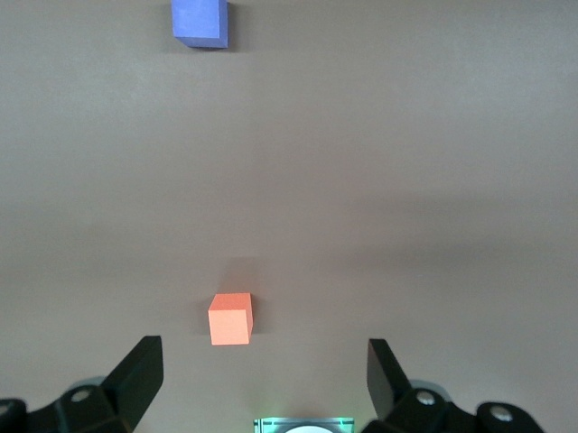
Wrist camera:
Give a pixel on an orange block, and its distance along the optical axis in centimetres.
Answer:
(230, 318), 55.5 cm
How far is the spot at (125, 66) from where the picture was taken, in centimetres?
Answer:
50.9
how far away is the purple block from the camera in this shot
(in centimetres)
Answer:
44.2
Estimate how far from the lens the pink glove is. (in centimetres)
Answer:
Not visible
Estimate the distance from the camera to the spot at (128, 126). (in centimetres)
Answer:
53.2
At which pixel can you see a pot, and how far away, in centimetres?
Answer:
Not visible
